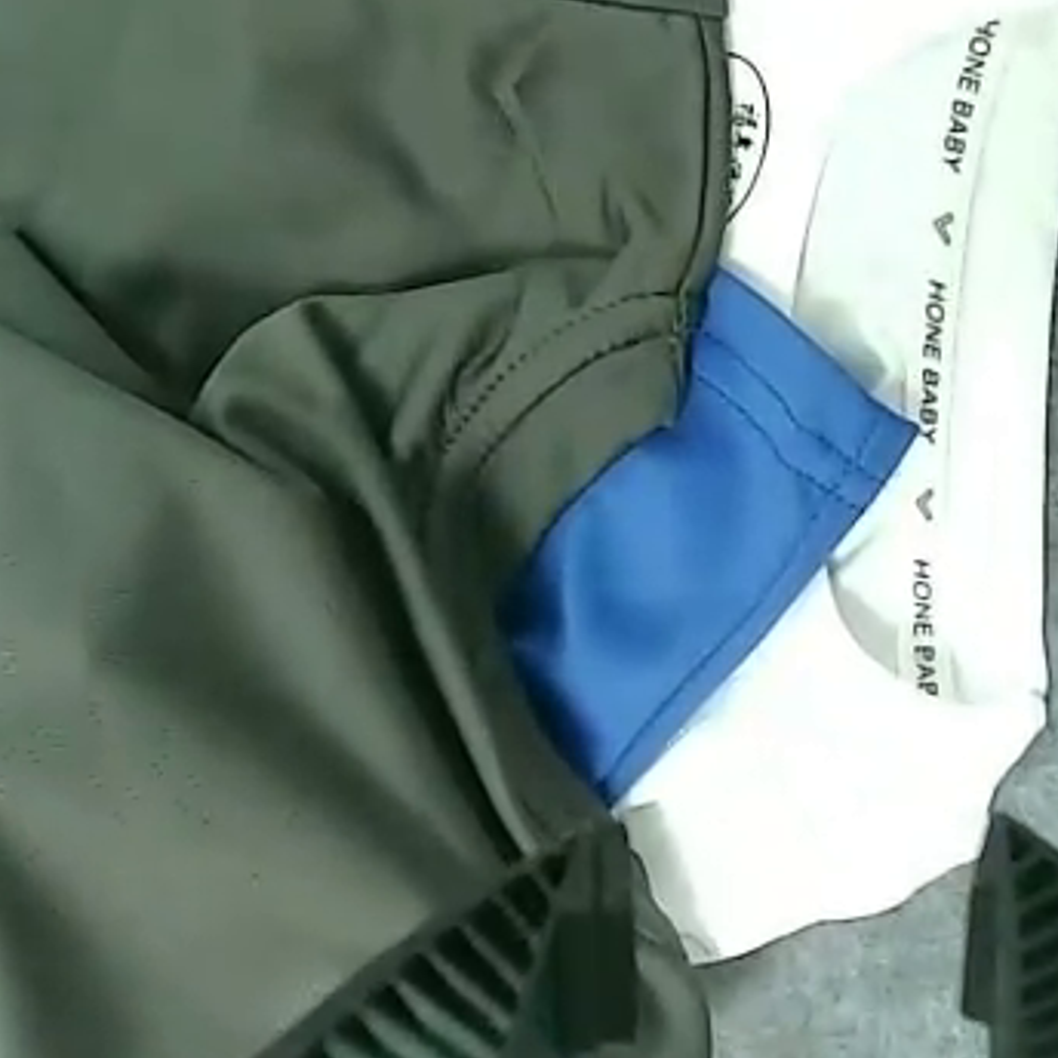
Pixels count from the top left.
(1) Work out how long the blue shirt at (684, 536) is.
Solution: about 8.0 centimeters
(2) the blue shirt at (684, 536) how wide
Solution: about 4.2 centimeters
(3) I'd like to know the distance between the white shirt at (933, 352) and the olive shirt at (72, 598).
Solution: about 14.5 centimeters
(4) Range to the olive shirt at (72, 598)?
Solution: about 20.4 centimeters
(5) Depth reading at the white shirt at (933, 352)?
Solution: about 24.3 centimeters
